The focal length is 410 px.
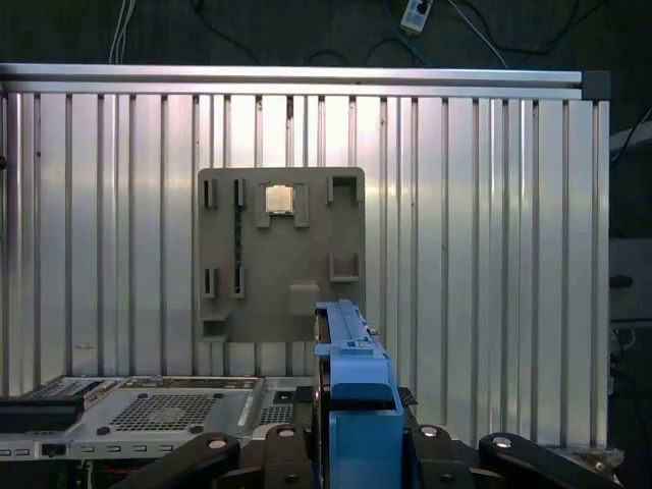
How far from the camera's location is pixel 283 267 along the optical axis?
505 mm

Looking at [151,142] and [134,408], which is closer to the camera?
[134,408]

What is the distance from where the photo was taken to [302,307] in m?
0.37

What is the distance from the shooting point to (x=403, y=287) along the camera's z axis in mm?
517

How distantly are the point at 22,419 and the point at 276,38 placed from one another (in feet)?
4.32

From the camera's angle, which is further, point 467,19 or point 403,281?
point 467,19

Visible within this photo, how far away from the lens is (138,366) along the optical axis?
0.51 m

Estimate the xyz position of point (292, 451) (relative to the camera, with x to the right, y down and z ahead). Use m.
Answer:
(-0.008, 0.049, 0.098)

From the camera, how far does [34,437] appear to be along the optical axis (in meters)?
0.34

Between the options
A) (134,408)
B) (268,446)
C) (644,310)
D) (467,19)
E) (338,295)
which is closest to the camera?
(268,446)

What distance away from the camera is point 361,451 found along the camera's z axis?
0.12 m

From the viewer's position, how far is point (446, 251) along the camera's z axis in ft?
1.71

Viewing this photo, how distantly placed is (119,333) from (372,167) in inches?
15.11

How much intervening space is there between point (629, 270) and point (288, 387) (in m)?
0.91

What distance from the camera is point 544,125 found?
522 mm

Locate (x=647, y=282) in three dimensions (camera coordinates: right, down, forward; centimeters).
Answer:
(77.4, 7.7, 95.5)

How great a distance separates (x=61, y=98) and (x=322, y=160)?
34.0 cm

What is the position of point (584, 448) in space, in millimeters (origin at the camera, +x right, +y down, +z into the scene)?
(340, 259, 522)

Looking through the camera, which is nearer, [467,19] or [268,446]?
[268,446]

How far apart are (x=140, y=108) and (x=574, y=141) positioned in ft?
1.84

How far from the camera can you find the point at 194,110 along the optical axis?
20.23 inches

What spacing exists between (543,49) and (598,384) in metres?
1.27

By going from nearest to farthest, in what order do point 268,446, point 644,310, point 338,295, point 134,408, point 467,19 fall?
1. point 268,446
2. point 134,408
3. point 338,295
4. point 644,310
5. point 467,19
